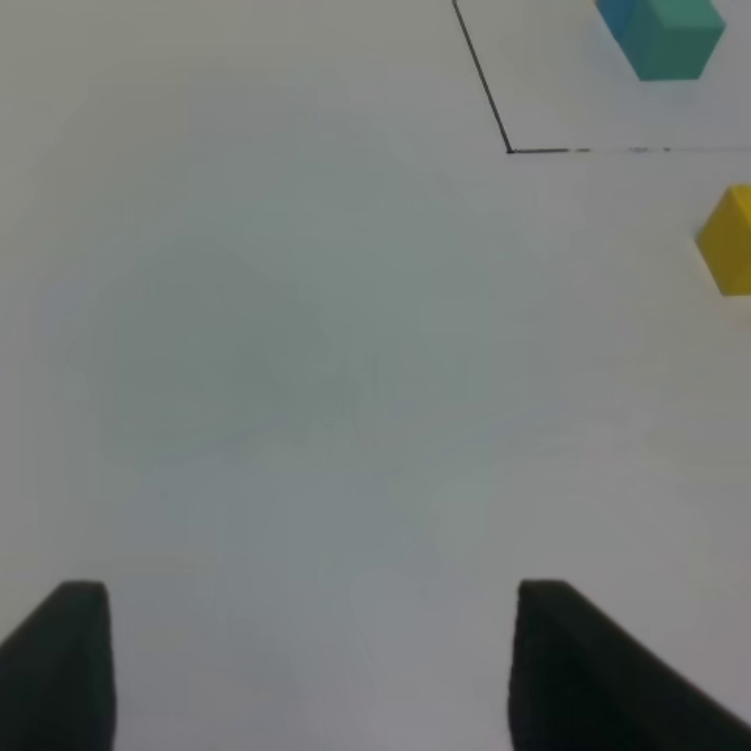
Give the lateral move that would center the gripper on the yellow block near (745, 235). 21.9 centimetres right
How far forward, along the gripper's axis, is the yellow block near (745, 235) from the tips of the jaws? Approx. 35.8 centimetres
